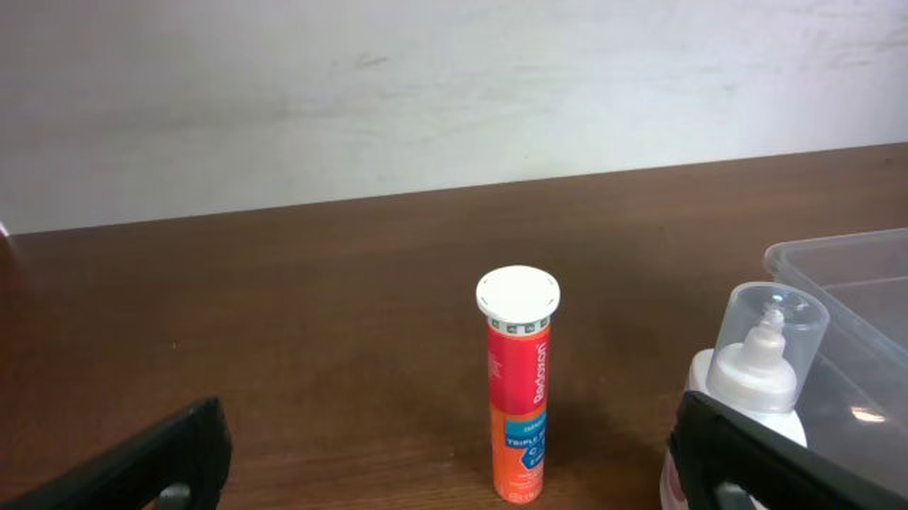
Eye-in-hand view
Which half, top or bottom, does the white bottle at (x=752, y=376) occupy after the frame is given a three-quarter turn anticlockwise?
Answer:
bottom
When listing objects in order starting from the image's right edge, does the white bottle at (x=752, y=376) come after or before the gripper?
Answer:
before
